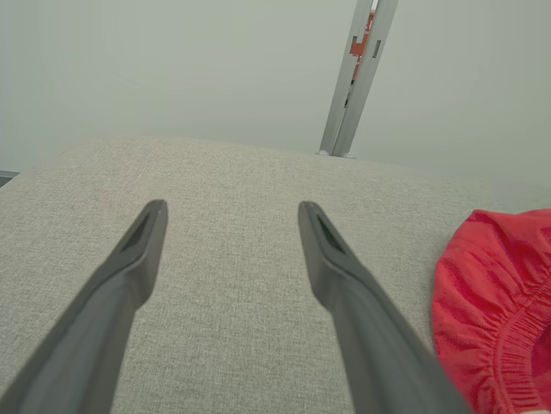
camera range to pixel [56, 52] (cm):
62.6
pixel [30, 291] z-depth (cm):
20.3
straight-line distance pixel [381, 383] to pixel [30, 291] (cm):
24.2
depth of pixel [381, 383] (cm):
6.2
pixel [438, 297] depth (from camera) (cm):
25.2
straight-line distance pixel [424, 151] to pixel [75, 258] (cm):
80.2
pixel [56, 52] distance from pixel [438, 297] (cm):
82.6
sensor-to-pixel [75, 258] distance (cm):
23.2
